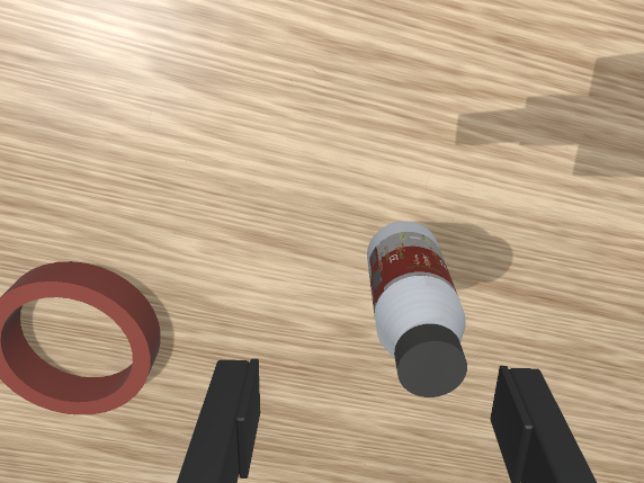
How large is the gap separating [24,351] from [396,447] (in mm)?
256

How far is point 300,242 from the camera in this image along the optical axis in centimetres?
34.1

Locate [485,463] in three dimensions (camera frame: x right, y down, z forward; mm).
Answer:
(120, 162, 417)

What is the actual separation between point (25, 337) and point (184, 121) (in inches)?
7.09

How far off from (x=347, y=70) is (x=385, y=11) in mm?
34

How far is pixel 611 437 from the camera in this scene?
0.405 m

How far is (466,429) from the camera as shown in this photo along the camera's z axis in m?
0.403

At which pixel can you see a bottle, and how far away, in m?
(417, 309), 0.258 m

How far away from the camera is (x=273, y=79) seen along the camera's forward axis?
30.0 cm

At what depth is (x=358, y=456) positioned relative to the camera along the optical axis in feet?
1.361

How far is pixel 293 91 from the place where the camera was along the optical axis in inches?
11.93

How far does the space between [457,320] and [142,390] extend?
0.232 metres

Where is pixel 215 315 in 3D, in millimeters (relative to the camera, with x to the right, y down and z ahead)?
(-66, 47, 364)

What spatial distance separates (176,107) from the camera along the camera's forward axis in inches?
12.10

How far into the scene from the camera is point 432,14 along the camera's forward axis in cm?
28.5
